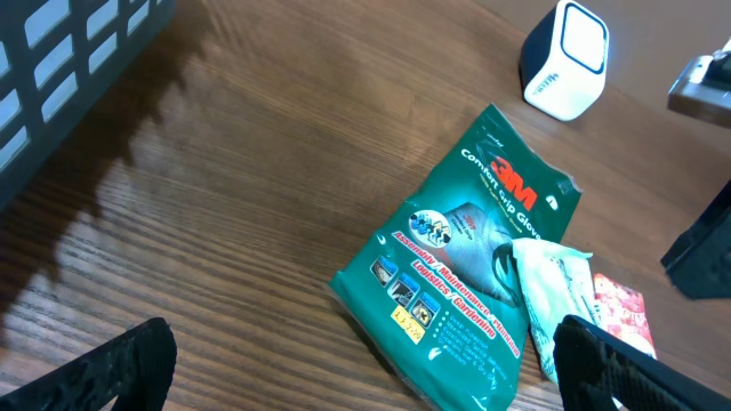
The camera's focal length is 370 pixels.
The depth of the scanner at (565,47) exceeds that of pixel (342,242) by 7.1 inches.
The camera is separated from the glove pack at (468,263) by 10.1 inches.
From the lens, pixel (216,353) is about 7.7 inches away.
Between the glove pack at (468,263) and the scanner at (565,47), the distance is 13.4 inches.
Pixel (216,353) lies at a distance from pixel (214,250) of about 2.3 inches.
